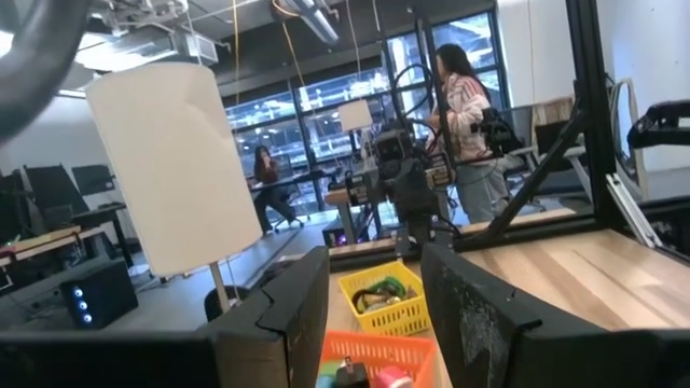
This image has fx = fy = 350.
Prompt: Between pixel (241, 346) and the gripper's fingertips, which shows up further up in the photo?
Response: In the photo, the gripper's fingertips appear further up.

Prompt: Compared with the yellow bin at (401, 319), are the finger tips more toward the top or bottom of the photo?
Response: The finger tips are closer to the top edge than the yellow bin at (401, 319).

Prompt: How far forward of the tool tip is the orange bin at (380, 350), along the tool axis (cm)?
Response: Looking down the gripper's axis, the fingertips are behind the orange bin at (380, 350) by 21.9 centimetres.

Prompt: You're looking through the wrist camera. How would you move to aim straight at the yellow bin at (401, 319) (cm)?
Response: Lining up the fingers on the yellow bin at (401, 319) means moving them 6.3 centimetres to the right and 26.4 centimetres down.

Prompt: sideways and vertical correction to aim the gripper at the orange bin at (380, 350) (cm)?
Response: Aiming the tool tip at the orange bin at (380, 350) without moving forward requires 2.7 centimetres to the right and 24.6 centimetres down.

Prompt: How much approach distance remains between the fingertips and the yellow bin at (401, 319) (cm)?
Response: In the pointing direction, the distance still to close between the jaws and the yellow bin at (401, 319) is 29.5 centimetres.

